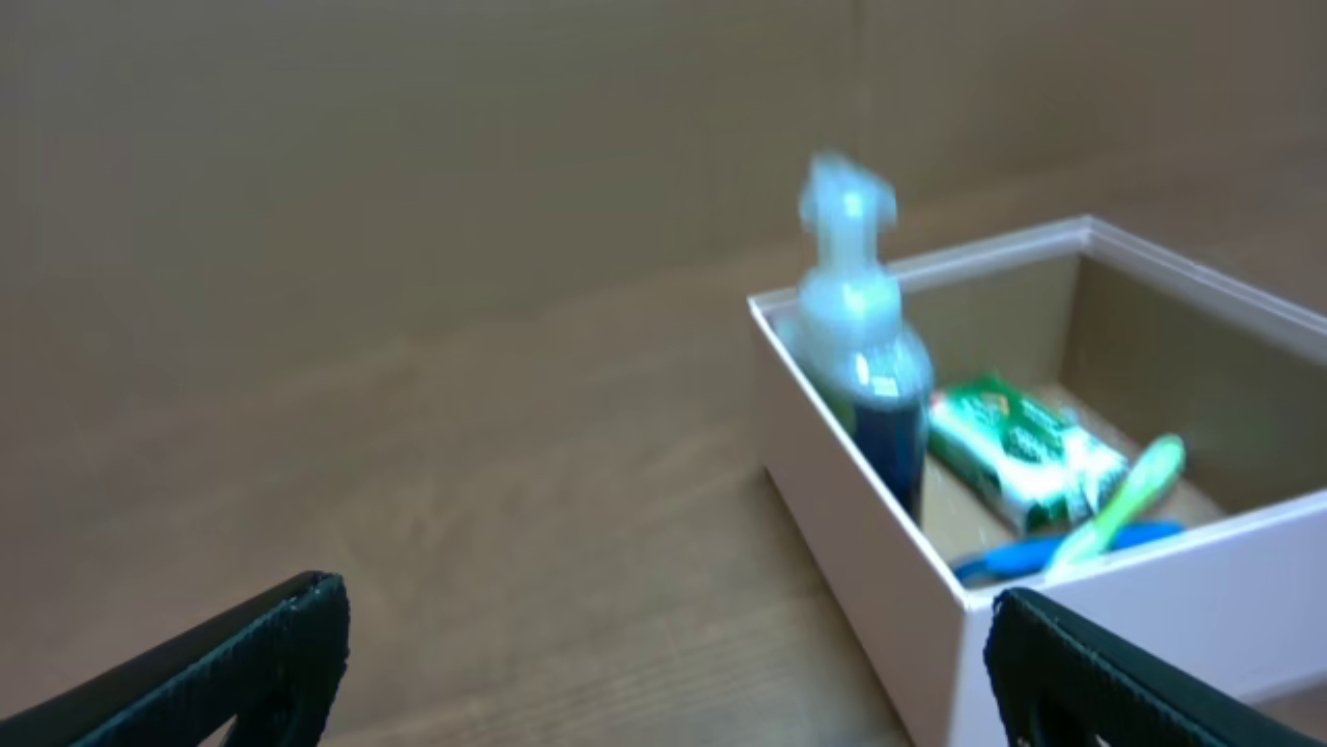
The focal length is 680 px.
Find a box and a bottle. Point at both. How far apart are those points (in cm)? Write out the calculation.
Box: pixel (1062, 303), depth ~ 35.9 cm
Bottle: pixel (859, 351), depth ~ 26.5 cm
Gap in the image plane ~ 14.0 cm
Depth gap = 35.9 - 26.5 = 9.4 cm
Distance = sqrt(gap in the image plane**2 + depth gap**2) = sqrt(14.0**2 + 9.4**2) = 16.9 cm
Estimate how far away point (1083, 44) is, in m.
0.632
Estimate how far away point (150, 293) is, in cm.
50.9
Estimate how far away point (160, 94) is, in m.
0.448
